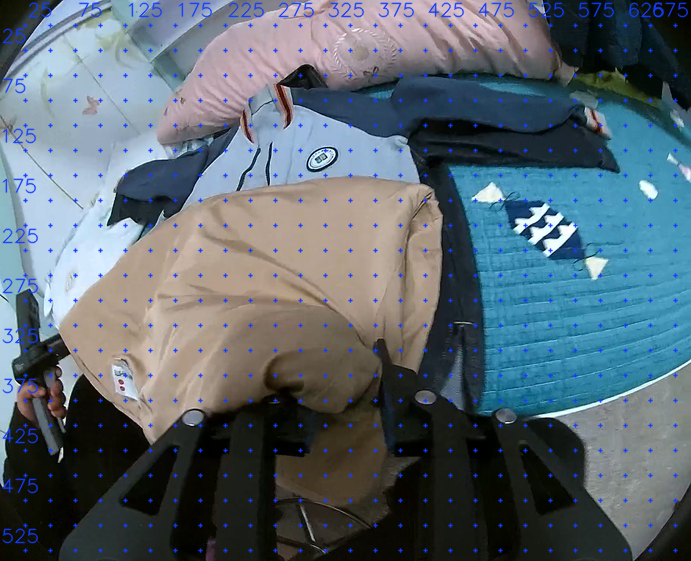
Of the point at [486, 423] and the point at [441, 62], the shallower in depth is the point at [486, 423].
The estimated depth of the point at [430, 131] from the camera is 28.4 centimeters.
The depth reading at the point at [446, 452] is 5.3 centimeters.
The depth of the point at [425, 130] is 28.5 centimeters.
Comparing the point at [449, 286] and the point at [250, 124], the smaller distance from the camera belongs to the point at [449, 286].
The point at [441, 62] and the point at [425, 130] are 21.6 centimeters apart.
